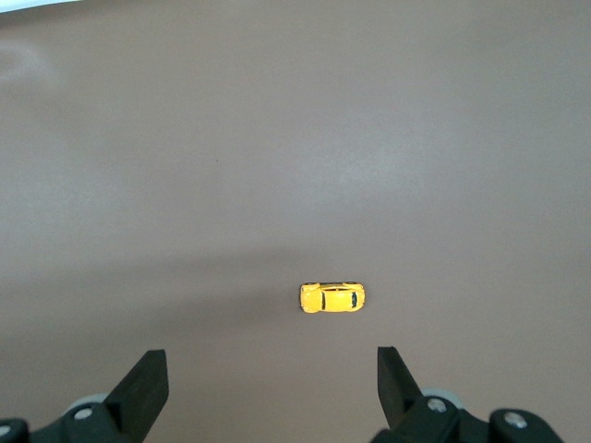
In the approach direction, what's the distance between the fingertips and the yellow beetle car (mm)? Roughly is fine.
About 399 mm
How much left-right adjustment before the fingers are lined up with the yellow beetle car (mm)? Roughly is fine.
Right 65 mm
